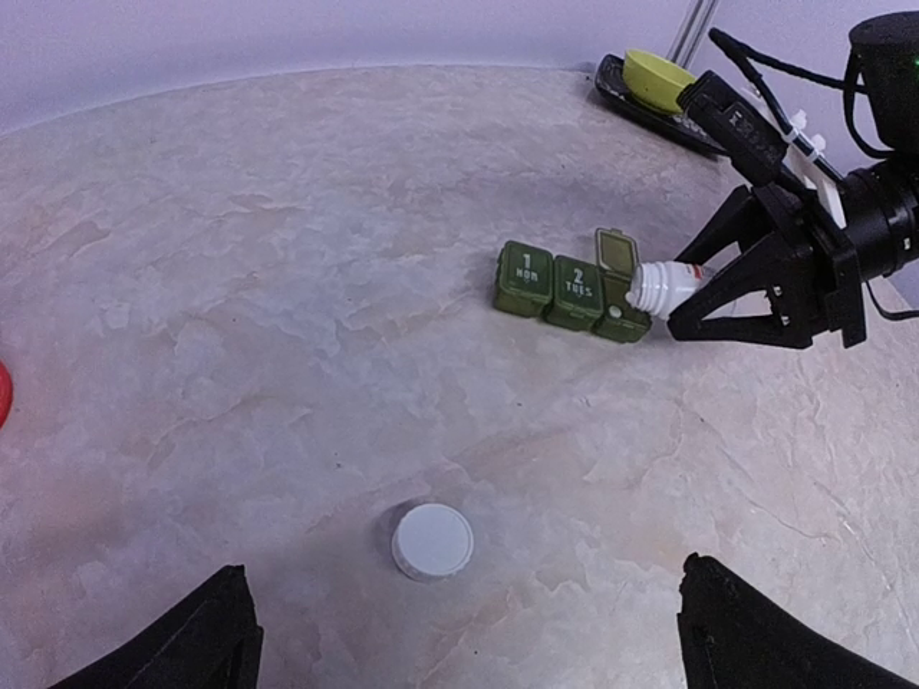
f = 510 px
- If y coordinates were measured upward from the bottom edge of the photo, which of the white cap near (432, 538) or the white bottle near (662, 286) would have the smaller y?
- The white cap.
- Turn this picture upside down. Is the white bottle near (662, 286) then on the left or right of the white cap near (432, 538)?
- Left.
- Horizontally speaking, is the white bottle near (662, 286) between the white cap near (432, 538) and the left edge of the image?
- No.
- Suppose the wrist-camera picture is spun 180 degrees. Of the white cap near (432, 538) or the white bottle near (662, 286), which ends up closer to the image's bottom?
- The white bottle.
